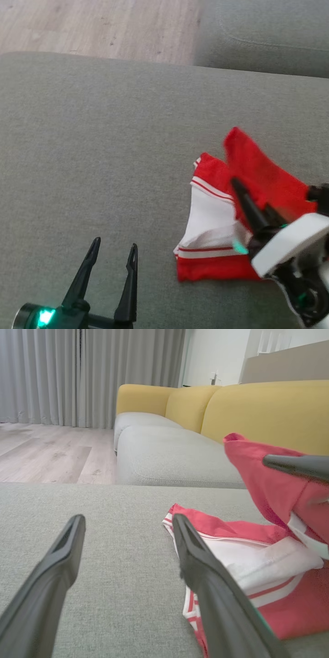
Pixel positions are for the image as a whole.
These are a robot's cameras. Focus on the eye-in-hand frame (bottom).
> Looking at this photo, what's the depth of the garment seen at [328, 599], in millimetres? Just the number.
238
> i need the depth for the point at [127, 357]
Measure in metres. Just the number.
3.262
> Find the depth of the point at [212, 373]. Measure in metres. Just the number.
2.352
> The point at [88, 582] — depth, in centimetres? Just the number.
21.4
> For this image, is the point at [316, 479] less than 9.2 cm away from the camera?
No.
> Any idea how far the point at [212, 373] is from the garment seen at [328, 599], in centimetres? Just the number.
250.0
